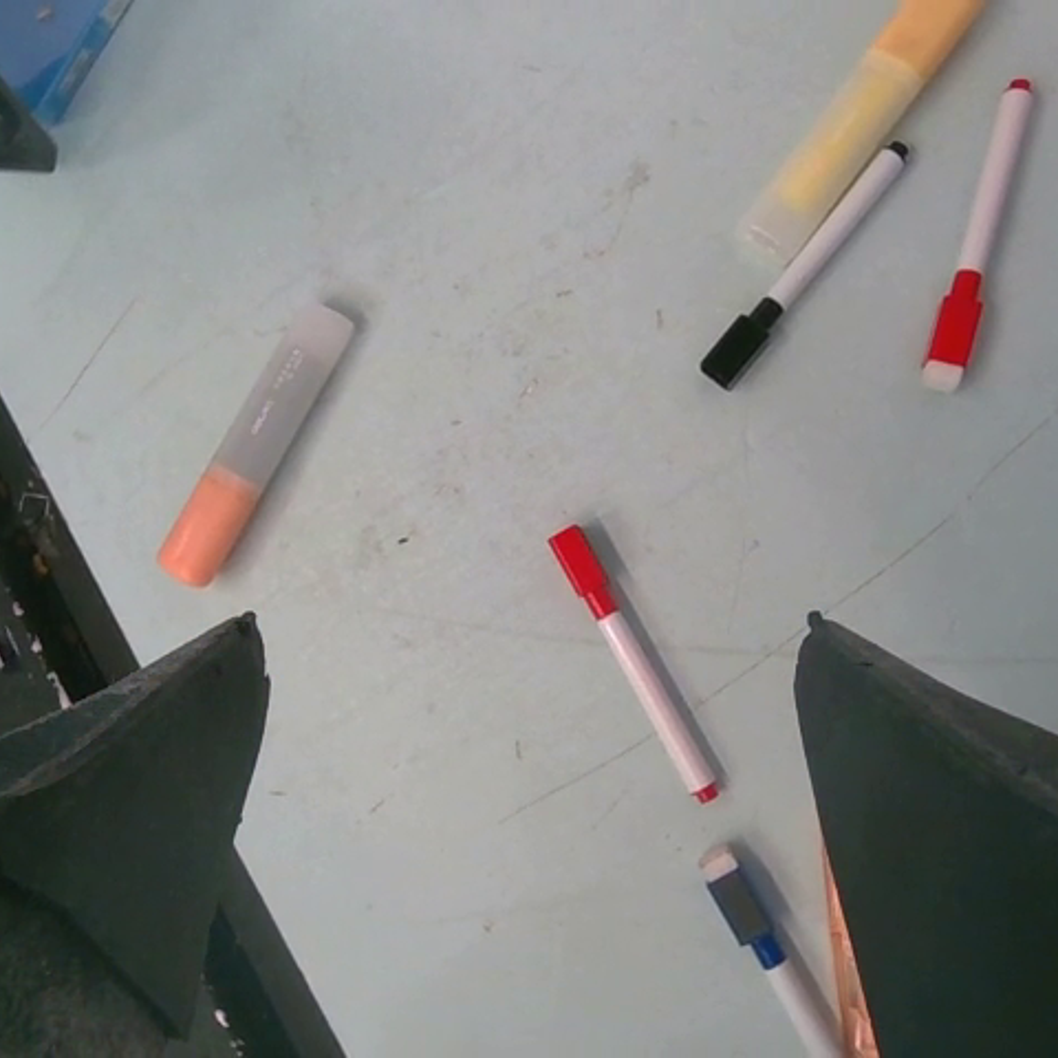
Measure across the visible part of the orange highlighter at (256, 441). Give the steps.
Physical span ≈ 11.8 cm
Edges: (178, 580), (331, 309)
Span in the image = √((331 − 178)² + (580 − 309)²) = 311 px
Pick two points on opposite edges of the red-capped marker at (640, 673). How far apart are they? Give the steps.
Physical span ≈ 10.4 cm
Edges: (562, 530), (710, 801)
Span in the image = √((710 − 562)² + (801 − 530)²) = 309 px
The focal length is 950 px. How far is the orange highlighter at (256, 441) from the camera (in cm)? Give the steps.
Distance = focal length × physical span ÷ span in the image = 950 × 11.8 ÷ 311 = 36.0 cm
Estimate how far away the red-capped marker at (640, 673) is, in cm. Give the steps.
Distance = focal length × physical span ÷ span in the image = 950 × 10.4 ÷ 309 = 32.0 cm
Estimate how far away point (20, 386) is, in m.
0.40
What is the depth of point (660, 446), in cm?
34.3
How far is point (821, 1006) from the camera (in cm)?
30.9
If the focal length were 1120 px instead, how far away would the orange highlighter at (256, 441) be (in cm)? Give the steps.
Distance = focal length × physical span ÷ span in the image = 1120 × 11.8 ÷ 311 = 42.5 cm
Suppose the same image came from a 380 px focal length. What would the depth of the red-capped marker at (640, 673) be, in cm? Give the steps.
Distance = focal length × physical span ÷ span in the image = 380 × 10.4 ÷ 309 = 12.8 cm
